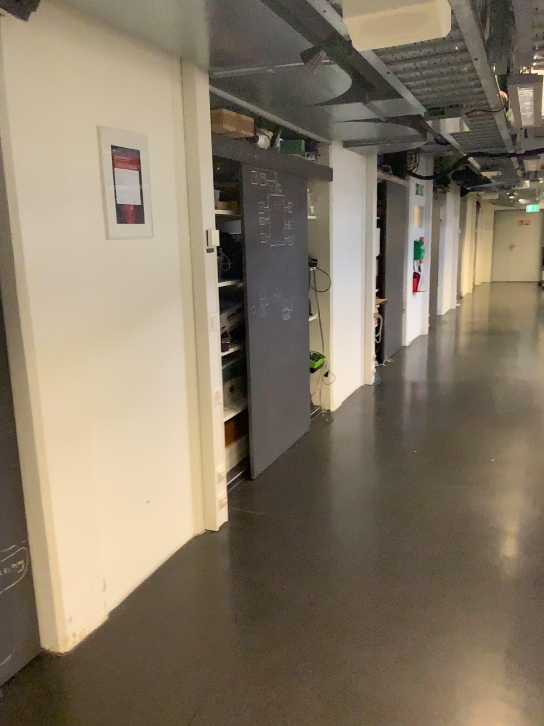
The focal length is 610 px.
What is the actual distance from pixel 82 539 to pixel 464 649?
1458 mm

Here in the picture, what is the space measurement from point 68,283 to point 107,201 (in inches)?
15.3

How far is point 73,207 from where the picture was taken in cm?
214

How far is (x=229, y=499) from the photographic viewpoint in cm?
355

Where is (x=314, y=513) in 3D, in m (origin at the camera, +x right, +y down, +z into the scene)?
(0.23, 0.83, 3.30)

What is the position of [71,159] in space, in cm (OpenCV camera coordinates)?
(-71, -70, 211)

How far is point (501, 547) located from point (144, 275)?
6.79 feet

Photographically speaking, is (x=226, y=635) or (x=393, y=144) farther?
(x=393, y=144)

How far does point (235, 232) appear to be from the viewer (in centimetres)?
350

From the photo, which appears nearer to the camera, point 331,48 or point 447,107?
point 331,48

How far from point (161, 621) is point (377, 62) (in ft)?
7.49

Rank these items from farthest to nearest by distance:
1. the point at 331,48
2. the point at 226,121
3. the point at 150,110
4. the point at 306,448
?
the point at 306,448, the point at 226,121, the point at 150,110, the point at 331,48

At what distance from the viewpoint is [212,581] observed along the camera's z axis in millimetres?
2658

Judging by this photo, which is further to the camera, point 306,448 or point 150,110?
point 306,448

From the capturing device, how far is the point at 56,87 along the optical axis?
2033 millimetres

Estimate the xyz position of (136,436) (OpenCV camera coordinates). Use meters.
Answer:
(-0.59, 0.32, 2.60)

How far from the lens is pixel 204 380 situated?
300 centimetres

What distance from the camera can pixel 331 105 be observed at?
3.31m

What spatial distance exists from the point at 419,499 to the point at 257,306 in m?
1.52

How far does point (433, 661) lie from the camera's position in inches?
83.8

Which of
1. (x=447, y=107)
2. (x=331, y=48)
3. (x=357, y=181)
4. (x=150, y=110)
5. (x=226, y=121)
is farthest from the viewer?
(x=357, y=181)

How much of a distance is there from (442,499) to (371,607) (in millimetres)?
1145

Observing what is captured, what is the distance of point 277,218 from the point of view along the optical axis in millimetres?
3914
